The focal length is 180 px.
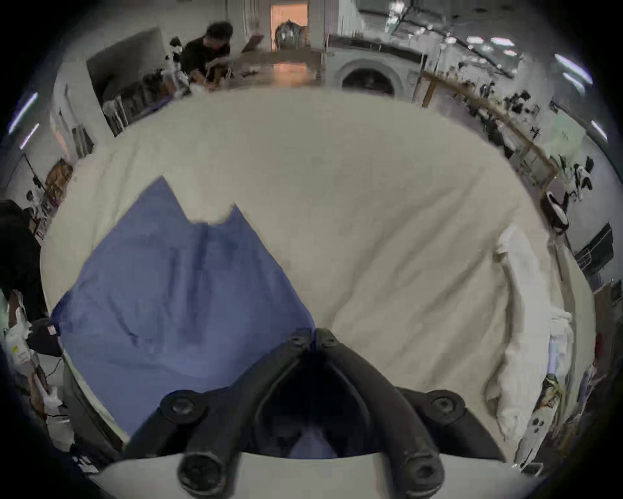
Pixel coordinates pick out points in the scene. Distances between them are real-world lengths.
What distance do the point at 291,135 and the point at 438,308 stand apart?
381mm

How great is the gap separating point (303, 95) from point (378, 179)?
48.4cm

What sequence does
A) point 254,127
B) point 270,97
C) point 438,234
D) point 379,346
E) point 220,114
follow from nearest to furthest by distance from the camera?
1. point 379,346
2. point 438,234
3. point 254,127
4. point 220,114
5. point 270,97

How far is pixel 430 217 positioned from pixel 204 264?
324 millimetres

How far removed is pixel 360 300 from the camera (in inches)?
7.14

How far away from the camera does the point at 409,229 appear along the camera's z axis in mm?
219

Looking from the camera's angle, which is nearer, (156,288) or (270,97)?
(156,288)

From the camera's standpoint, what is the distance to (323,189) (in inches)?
9.83

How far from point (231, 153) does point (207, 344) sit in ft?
1.050

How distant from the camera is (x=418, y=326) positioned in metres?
0.164

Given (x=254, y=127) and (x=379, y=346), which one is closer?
(x=379, y=346)

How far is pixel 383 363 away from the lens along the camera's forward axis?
150 mm

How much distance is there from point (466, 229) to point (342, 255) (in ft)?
0.687

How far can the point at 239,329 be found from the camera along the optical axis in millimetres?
189

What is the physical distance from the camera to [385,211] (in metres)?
0.233

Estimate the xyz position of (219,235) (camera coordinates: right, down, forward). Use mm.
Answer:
(-129, -20, 237)

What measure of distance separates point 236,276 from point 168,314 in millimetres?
113

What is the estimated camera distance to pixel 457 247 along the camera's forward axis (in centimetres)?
20.5

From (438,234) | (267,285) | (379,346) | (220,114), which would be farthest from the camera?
(220,114)

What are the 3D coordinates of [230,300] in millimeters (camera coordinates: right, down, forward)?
(-98, 61, 204)

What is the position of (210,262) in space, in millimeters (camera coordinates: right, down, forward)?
(-138, 17, 227)

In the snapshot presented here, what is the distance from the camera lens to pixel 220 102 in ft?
1.605
